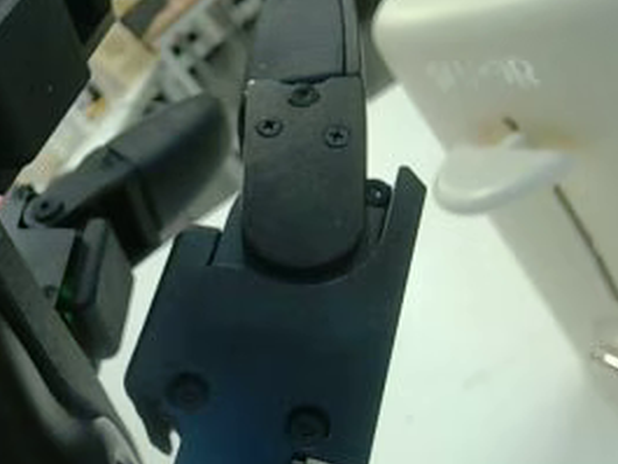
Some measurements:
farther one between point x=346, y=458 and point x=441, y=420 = point x=441, y=420
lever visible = yes
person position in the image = not visible
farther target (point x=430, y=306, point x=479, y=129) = point x=430, y=306
